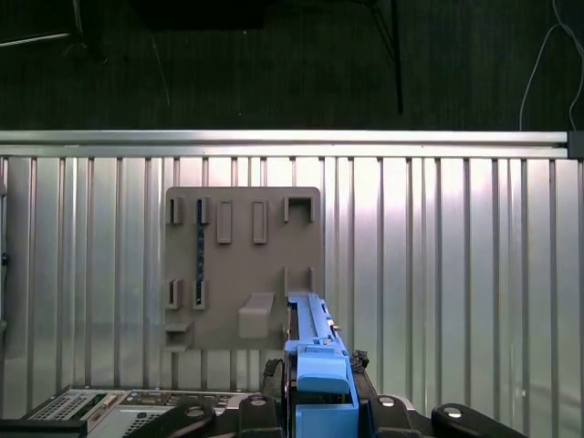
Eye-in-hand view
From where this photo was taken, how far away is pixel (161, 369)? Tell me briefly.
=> From where the picture was taken, pixel (161, 369) is about 1.6 feet away.
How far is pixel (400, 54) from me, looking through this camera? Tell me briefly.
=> The distance between the lens and pixel (400, 54) is 4.2 feet.
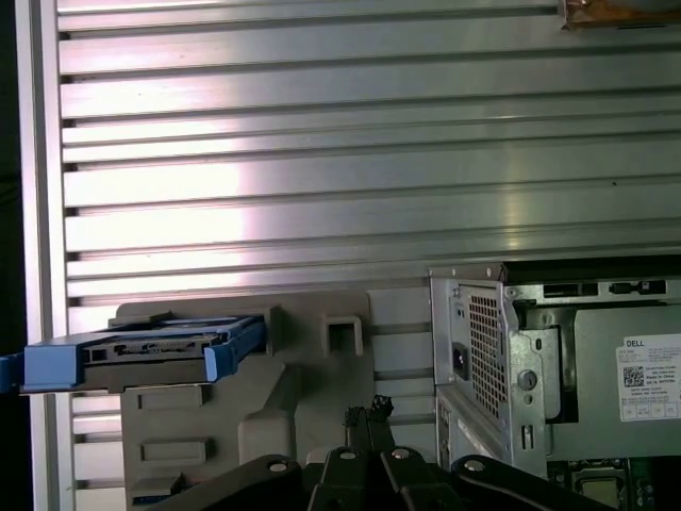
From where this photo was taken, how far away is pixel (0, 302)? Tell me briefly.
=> From where the picture was taken, pixel (0, 302) is about 3.9 feet away.
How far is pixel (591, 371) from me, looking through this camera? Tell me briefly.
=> The distance between the lens and pixel (591, 371) is 0.7 feet.
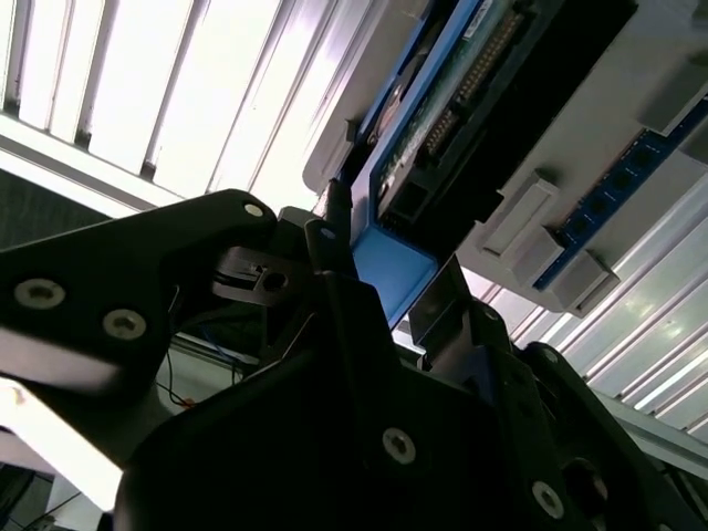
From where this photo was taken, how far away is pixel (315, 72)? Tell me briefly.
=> From where the picture was taken, pixel (315, 72) is about 0.8 feet away.
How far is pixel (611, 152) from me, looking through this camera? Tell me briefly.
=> The distance between the lens and pixel (611, 152) is 0.8 feet.
